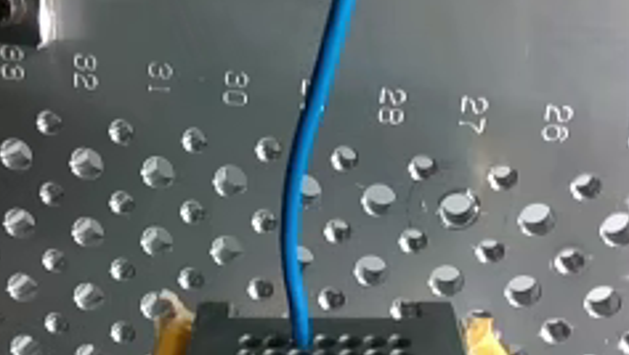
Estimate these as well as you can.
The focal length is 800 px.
Estimate how far from the lens the point at <51, 133> is. No need to be exact.
Answer: Approximately 22 cm
Now find how far the point at <51, 133> is from the point at <54, 99>. No need to be exact.
Answer: Approximately 1 cm
How far is the point at <78, 125> from me, looking through this camera? No need to be exact.
Answer: Approximately 21 cm
Depth reading at the point at <367, 141>? No need to be exact.
Answer: Approximately 20 cm
depth of the point at <54, 99>
No need to be exact.
Answer: Approximately 21 cm
Could you estimate how far the point at <269, 186> is from the camera? No need to be exact.
Answer: Approximately 21 cm
Depth of the point at <256, 109> from the viewer? No need to be exact.
Answer: Approximately 21 cm
